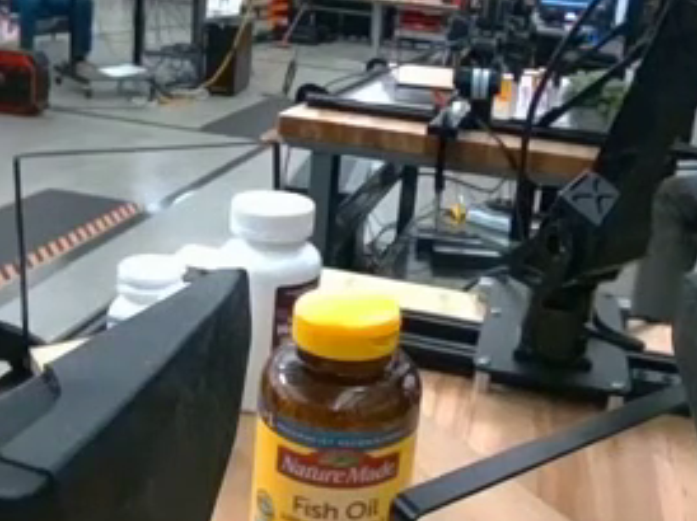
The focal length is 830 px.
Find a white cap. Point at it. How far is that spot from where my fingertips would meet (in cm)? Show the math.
Where the fingertips would meet: pixel (481, 312), depth ≈ 11.0 cm
White cap: pixel (273, 214), depth ≈ 50.2 cm
Ahead = object depth - fingertip depth = 50.2 - 11.0 = 39.2 cm
Right of the fingertips ≈ -9.0 cm
Down from the fingertips ≈ 0.9 cm
Straight-line distance = √(ahead² + right² + down²) = √(39.2² + (-9.0)² + 0.9²) = 40.2 cm
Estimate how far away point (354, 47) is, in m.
5.575
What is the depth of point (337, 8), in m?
5.528
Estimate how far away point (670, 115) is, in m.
0.576
